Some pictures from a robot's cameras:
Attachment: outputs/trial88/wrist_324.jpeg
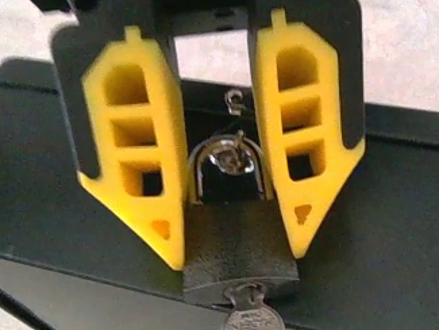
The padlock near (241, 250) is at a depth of 14.5cm.
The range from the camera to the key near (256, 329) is 14.0cm.
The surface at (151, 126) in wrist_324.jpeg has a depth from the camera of 13.9cm.
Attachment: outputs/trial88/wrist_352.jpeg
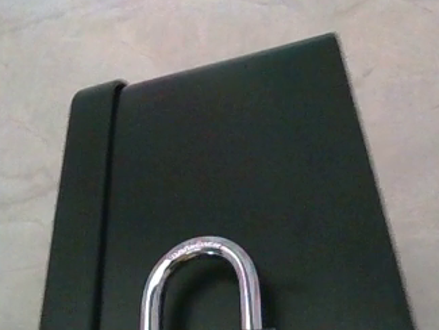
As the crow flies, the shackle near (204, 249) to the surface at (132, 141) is 5.4cm.
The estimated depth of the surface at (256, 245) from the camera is 12.4cm.
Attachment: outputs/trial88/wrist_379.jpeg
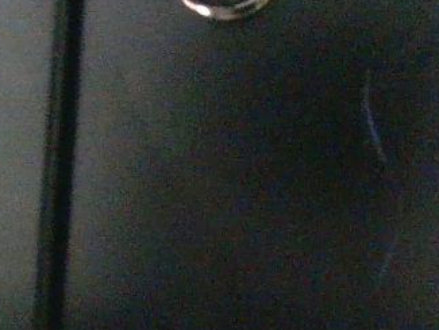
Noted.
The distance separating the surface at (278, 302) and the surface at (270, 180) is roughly 1.5cm.
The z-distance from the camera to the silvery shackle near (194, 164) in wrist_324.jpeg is 16.8cm.
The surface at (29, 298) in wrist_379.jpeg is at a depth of 6.2cm.
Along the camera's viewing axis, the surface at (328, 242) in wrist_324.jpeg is 15.9cm out.
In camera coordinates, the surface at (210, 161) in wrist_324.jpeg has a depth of 16.8cm.
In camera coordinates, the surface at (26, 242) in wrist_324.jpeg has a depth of 17.8cm.
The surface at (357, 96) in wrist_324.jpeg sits 13.6cm from the camera.
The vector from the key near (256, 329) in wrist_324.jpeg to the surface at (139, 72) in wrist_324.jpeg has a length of 7.3cm.
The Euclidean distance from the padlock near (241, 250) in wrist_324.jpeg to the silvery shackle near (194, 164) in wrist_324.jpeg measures 3.6cm.
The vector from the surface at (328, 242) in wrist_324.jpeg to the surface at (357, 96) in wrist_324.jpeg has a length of 4.7cm.
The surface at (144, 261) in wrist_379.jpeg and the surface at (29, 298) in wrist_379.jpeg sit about 1.4cm from each other.
